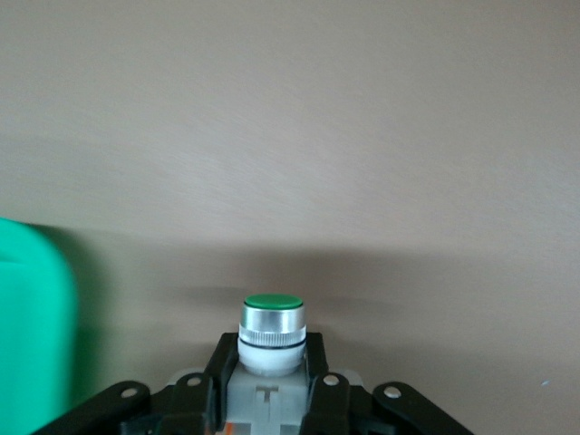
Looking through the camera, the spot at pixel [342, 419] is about 9.1 cm away.
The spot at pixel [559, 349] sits 18.5 cm from the camera.
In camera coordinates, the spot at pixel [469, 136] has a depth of 18.4 cm.
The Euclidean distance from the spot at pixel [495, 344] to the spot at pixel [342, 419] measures 13.4 cm.
